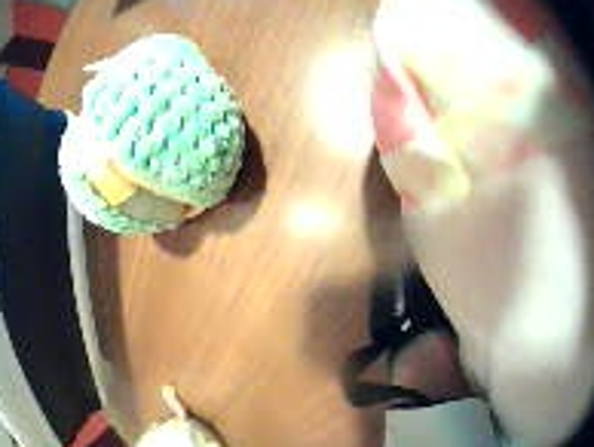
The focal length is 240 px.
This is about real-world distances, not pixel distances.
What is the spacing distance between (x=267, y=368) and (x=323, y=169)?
107 mm

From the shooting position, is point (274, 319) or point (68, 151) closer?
point (68, 151)

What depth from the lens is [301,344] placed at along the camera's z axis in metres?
0.11

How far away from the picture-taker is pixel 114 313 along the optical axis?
0.15 m

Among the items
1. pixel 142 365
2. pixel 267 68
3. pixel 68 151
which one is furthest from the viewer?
pixel 142 365

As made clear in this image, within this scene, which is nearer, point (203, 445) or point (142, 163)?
point (142, 163)

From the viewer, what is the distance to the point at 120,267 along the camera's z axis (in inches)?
5.75

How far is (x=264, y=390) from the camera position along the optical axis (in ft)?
0.39

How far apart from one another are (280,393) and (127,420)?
260mm

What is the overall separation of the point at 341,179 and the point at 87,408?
0.29 metres

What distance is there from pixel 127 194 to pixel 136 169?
0.036 ft

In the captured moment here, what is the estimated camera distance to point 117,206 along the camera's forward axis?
70mm

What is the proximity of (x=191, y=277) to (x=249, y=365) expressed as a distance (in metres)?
0.06

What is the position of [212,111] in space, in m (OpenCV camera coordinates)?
(-0.027, -0.041, 0.077)

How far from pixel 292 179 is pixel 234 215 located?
3.5 cm

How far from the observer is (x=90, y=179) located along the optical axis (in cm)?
6.3

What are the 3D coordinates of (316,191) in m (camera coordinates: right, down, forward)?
(0.009, -0.014, 0.106)

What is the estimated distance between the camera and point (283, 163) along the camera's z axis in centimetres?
10.9

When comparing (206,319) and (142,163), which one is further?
(206,319)

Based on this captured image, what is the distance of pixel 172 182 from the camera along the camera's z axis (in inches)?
2.97

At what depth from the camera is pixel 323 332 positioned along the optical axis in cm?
10.8

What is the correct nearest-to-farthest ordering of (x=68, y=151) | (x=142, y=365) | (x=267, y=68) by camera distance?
(x=68, y=151) < (x=267, y=68) < (x=142, y=365)

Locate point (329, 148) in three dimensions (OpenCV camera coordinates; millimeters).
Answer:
(15, -32, 103)
